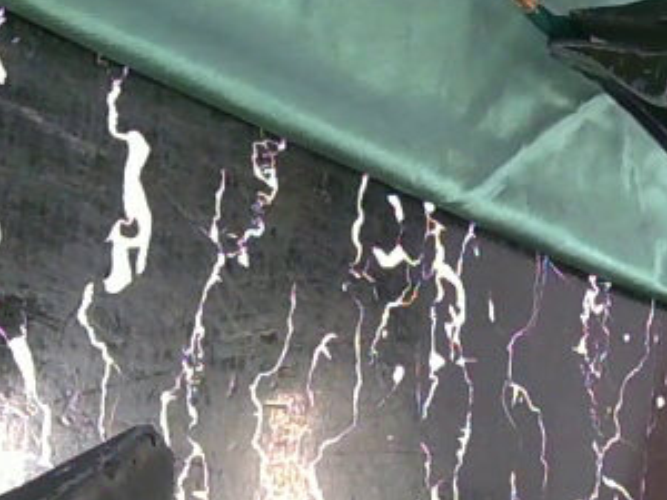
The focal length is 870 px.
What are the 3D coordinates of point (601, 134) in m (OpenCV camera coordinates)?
(0.135, -0.058, 0.431)

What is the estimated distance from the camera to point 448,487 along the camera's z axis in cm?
36.7

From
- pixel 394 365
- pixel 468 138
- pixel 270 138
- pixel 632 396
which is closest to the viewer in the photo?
pixel 270 138

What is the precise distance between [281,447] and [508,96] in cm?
18.7

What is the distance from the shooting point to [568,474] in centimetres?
41.3

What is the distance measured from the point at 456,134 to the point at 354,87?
2.17 inches

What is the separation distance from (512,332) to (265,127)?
151mm

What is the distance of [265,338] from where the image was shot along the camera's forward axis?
32.0 centimetres

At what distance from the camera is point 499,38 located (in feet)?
1.284

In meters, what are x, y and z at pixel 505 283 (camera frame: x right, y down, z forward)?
(0.079, 0.015, 0.391)

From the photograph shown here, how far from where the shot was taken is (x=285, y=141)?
0.329 m

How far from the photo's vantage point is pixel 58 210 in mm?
281

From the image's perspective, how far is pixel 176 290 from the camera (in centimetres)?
30.1

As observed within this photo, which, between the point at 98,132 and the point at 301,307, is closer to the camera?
the point at 98,132

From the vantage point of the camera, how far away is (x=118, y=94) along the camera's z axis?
0.963 ft

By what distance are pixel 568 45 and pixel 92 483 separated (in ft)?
1.046

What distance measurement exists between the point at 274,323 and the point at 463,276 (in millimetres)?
97

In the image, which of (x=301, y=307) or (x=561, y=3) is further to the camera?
(x=561, y=3)

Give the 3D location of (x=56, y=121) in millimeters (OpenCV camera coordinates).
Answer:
(-84, -39, 282)

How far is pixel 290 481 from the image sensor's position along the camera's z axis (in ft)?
1.058

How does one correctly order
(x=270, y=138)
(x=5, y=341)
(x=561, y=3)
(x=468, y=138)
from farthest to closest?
(x=561, y=3) > (x=468, y=138) > (x=270, y=138) > (x=5, y=341)

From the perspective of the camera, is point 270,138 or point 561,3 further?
point 561,3

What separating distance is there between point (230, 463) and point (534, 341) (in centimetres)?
16.5
